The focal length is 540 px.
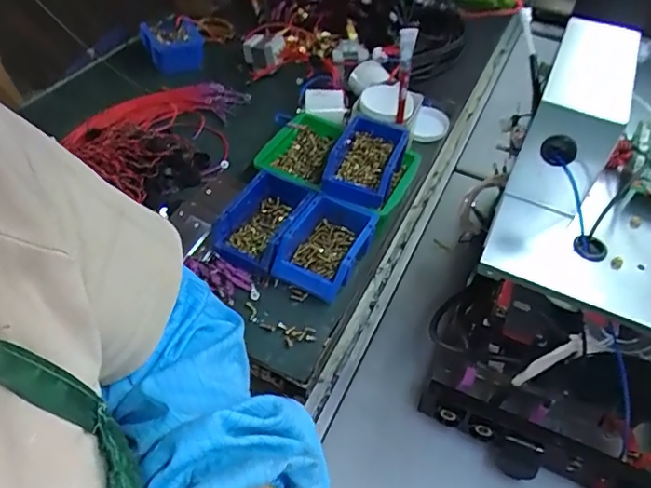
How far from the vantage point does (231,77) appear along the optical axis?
120.5cm

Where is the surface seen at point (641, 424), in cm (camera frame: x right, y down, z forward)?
(40.5, 23.1, 68.9)

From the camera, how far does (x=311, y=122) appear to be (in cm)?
103.9

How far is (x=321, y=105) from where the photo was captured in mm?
1053

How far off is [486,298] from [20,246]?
2.150ft

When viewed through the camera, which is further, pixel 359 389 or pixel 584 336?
pixel 359 389

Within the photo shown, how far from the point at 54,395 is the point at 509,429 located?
21.60 inches

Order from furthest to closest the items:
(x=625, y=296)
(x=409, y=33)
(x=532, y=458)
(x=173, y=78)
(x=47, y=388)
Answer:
(x=173, y=78) > (x=409, y=33) > (x=532, y=458) > (x=625, y=296) > (x=47, y=388)

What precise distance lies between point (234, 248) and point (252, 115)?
1.198 ft

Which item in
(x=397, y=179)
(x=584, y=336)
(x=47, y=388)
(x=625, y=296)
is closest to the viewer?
(x=47, y=388)

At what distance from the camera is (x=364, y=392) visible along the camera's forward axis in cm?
76.5

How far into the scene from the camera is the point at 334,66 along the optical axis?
1.137 meters

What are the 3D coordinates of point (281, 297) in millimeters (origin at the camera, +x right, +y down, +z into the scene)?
(-65, 80, 798)

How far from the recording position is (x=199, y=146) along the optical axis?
1.012 m

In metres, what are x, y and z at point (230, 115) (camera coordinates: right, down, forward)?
(-0.190, -0.258, 1.071)

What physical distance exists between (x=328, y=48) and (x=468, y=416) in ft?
2.863

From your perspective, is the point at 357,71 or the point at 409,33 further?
the point at 357,71

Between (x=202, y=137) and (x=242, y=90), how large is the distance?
0.189m

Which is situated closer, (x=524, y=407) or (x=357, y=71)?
(x=524, y=407)

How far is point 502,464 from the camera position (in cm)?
64.8

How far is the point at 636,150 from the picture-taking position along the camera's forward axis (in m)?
0.573

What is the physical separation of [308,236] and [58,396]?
2.225ft

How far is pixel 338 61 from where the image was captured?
1.201 meters
